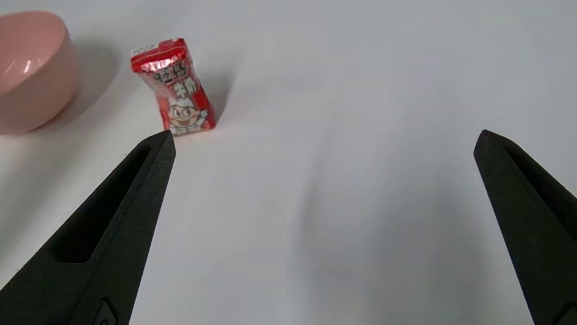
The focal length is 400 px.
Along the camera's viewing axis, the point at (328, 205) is 30 cm out.
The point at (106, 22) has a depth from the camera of 52 cm.
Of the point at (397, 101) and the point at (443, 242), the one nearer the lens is the point at (443, 242).
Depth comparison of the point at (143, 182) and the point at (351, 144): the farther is the point at (351, 144).
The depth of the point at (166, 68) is 31 cm.
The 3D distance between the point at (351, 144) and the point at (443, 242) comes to 11 cm.
